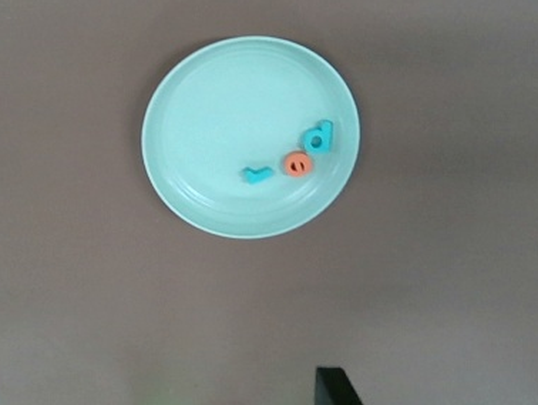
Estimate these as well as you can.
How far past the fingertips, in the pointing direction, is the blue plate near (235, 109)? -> Roughly 0.358 m
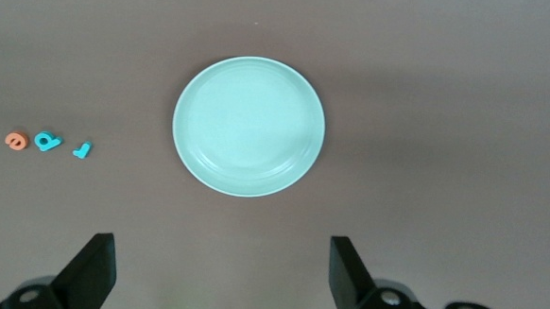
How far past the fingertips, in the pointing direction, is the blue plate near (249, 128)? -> Roughly 0.339 m
